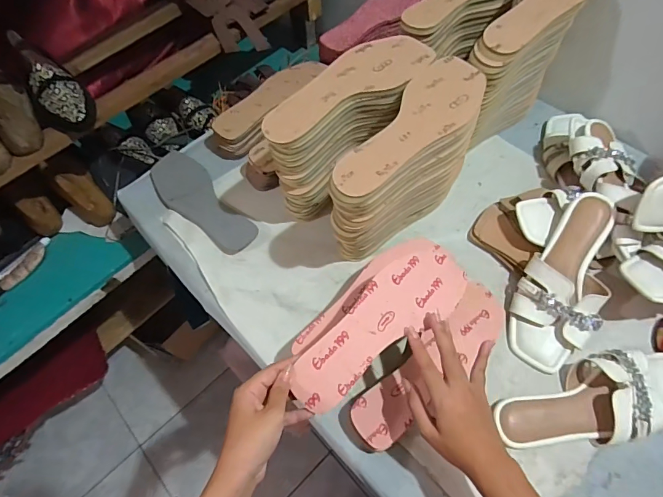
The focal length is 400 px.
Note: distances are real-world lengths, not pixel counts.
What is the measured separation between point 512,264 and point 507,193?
0.13 m

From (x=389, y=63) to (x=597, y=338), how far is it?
45.3 cm

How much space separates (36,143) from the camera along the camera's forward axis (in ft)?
2.12

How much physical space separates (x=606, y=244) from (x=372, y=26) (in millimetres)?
534

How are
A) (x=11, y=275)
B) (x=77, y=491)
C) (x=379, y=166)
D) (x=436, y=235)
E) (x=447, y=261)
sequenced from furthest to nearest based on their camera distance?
(x=77, y=491), (x=11, y=275), (x=436, y=235), (x=447, y=261), (x=379, y=166)

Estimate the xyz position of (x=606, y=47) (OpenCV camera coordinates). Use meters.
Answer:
(0.427, -0.312, 0.617)

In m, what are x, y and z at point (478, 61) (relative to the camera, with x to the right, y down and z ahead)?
(0.179, -0.228, 0.486)

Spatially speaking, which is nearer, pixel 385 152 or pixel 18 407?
pixel 385 152

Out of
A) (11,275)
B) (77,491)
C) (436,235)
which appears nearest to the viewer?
(436,235)

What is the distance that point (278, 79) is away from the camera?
717 millimetres

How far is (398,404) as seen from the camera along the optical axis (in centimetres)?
46.0

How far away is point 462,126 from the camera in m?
0.45

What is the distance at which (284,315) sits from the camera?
558mm

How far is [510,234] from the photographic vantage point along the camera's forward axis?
1.939 feet

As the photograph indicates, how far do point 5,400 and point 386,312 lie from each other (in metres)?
0.99

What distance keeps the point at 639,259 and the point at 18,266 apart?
3.419 feet

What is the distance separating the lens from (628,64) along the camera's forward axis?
611mm

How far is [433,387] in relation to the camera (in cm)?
38.8

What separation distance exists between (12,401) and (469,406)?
1.05 meters

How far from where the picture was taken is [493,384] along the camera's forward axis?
0.50 metres

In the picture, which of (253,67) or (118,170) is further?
(253,67)

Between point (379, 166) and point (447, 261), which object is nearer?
point (379, 166)

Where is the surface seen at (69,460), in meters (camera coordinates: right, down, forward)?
(-0.763, 0.617, 1.159)
